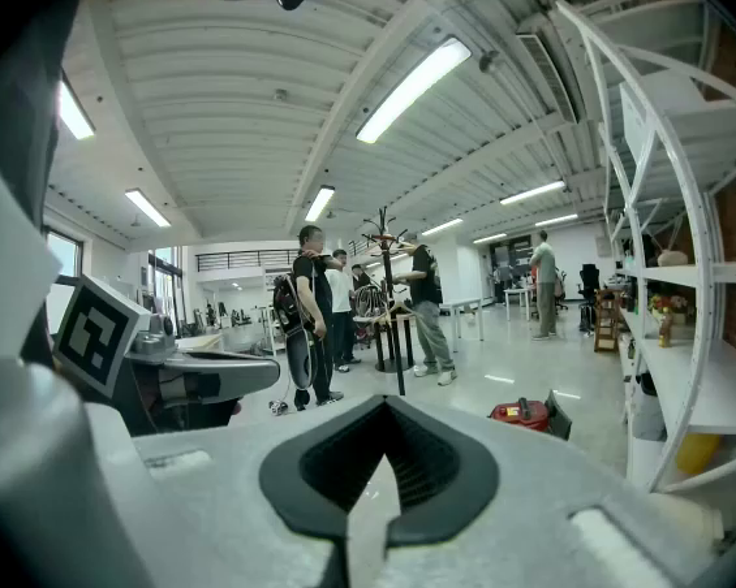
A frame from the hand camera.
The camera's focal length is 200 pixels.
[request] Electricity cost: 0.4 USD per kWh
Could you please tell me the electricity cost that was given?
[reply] 0.4 USD per kWh
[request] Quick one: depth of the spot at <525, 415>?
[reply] 61 cm
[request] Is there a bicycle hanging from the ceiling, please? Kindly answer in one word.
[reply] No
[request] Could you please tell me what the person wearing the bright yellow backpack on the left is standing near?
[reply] The backpack on the person at the left is actually black rather than yellow, and they are standing near a dark coat-rack-like stand.
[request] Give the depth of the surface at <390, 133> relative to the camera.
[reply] 194 cm
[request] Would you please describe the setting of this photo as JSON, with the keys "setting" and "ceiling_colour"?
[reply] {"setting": "large indoor workspace", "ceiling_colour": "white"}
